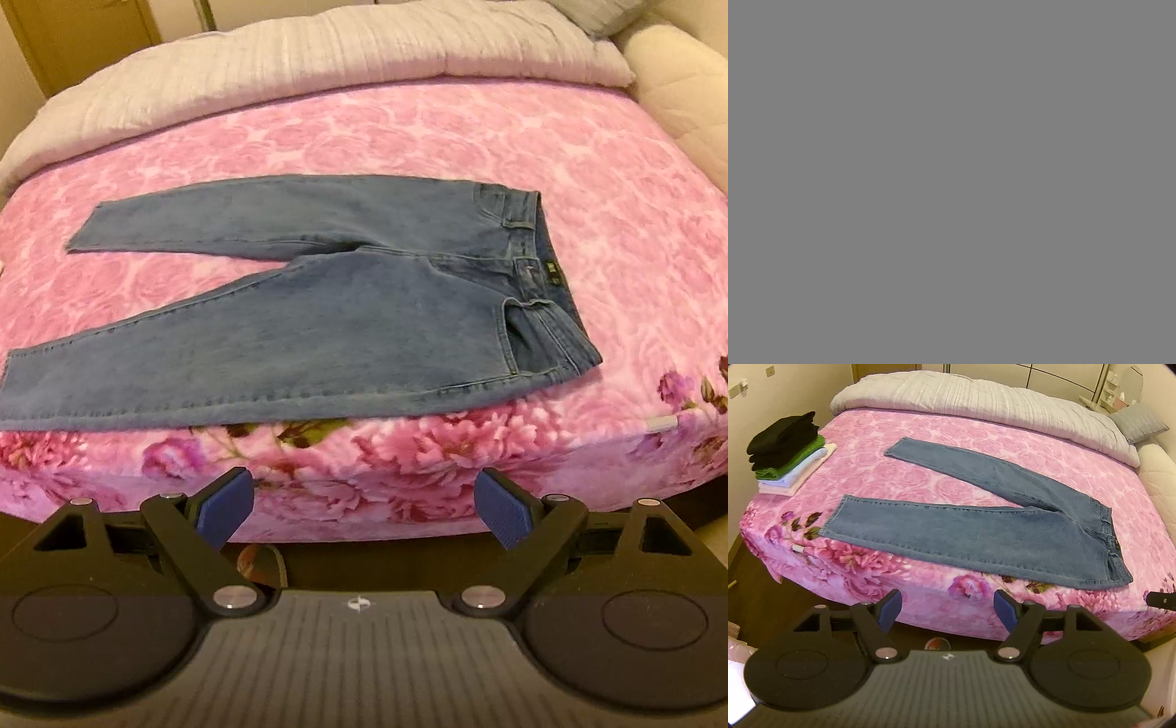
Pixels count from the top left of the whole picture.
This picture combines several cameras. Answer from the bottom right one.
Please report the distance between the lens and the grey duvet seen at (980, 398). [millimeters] 903 millimeters.
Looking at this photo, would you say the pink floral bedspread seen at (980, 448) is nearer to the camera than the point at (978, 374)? yep
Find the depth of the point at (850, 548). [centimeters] About 49.1 centimeters from the camera.
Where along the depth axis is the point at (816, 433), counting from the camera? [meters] Depth: 0.583 meters.
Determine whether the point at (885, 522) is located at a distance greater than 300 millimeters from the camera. yep
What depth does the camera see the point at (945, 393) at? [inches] That's 35.7 inches.
